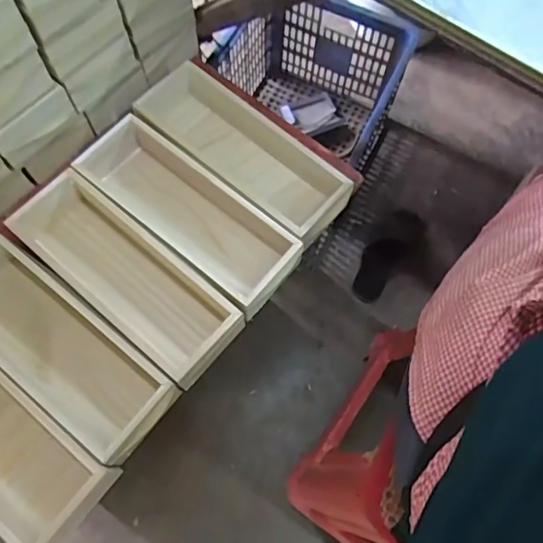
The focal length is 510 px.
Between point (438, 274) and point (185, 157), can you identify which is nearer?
point (185, 157)

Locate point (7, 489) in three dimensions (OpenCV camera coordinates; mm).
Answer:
(-279, 229, 539)

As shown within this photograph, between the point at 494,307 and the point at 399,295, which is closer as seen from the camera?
the point at 494,307

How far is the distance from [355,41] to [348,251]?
17.87 inches

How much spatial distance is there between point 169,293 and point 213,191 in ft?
0.48

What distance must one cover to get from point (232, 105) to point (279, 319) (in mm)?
528

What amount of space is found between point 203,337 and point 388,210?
0.68m

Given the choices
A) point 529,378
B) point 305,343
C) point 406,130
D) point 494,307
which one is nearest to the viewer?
point 529,378

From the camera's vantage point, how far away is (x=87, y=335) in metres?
0.60

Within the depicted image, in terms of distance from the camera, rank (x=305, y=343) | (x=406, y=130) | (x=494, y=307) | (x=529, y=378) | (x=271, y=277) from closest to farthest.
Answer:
1. (x=529, y=378)
2. (x=494, y=307)
3. (x=271, y=277)
4. (x=305, y=343)
5. (x=406, y=130)

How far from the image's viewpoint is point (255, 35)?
1.11 m

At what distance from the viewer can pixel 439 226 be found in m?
1.13

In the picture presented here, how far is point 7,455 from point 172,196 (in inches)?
14.10

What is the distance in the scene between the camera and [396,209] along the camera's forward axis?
1.15 m

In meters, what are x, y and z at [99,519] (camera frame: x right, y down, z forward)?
(-0.313, 0.453, 0.931)

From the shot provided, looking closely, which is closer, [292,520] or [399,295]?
[292,520]

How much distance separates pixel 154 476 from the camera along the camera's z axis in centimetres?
95.9

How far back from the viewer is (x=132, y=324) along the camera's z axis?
0.61 meters

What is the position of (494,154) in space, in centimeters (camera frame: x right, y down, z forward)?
(54.5, -28.7, 124.9)

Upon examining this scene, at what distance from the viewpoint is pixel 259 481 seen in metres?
0.98

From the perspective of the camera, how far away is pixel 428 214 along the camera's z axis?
1149 mm

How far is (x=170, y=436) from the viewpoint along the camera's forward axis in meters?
0.97

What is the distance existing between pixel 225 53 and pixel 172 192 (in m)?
0.46
